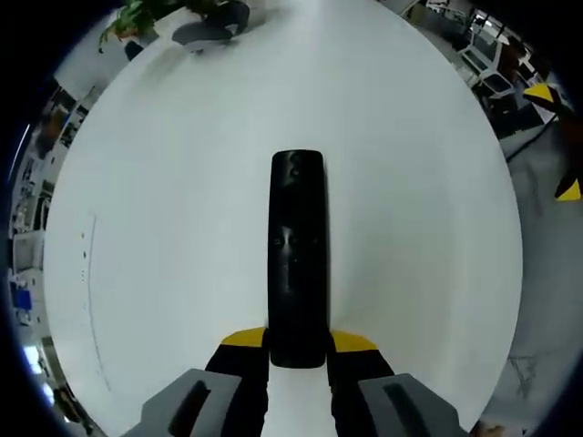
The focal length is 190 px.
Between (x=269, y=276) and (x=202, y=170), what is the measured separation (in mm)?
109

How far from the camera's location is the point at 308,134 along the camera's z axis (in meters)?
0.15

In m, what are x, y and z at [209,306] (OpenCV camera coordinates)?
(-0.069, 0.055, 0.127)

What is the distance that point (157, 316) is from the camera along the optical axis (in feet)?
0.41

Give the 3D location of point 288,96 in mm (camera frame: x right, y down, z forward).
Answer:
(-13, -137, 157)

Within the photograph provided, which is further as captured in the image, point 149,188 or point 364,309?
point 149,188

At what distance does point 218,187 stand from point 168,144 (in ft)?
0.32

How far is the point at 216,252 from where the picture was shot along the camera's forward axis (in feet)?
0.44

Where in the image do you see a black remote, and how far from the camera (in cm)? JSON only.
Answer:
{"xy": [297, 254], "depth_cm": 11.6}

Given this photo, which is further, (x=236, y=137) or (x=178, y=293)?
(x=236, y=137)

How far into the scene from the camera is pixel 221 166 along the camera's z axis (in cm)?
14.6

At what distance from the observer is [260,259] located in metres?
0.13

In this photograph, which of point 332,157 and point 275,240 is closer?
point 275,240

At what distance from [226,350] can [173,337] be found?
0.10m

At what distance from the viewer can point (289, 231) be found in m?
0.12

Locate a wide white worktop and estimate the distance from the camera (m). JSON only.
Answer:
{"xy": [411, 227], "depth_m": 0.132}

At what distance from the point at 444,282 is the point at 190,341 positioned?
0.704 feet

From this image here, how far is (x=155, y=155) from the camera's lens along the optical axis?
15.4 centimetres

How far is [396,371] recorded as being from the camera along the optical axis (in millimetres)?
112
